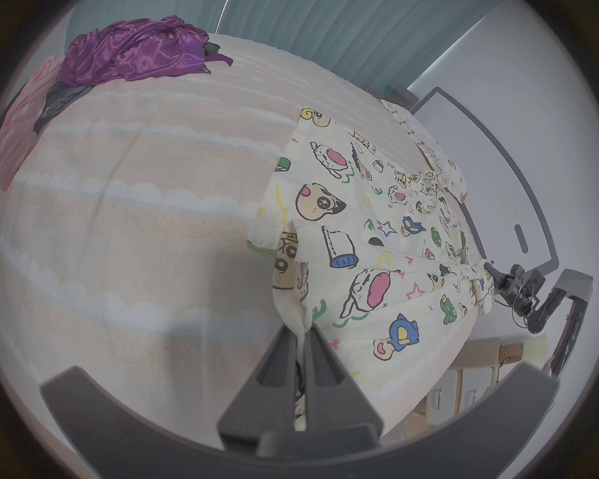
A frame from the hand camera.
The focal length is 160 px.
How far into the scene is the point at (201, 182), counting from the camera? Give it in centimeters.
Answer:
10.7 cm
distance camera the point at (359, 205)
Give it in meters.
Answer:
0.158 m
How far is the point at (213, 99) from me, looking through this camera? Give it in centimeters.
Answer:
15.0 cm
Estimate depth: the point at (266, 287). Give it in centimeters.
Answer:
9.8 cm
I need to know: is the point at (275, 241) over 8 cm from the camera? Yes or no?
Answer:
yes
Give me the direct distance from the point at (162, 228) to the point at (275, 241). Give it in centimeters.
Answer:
7.6 cm
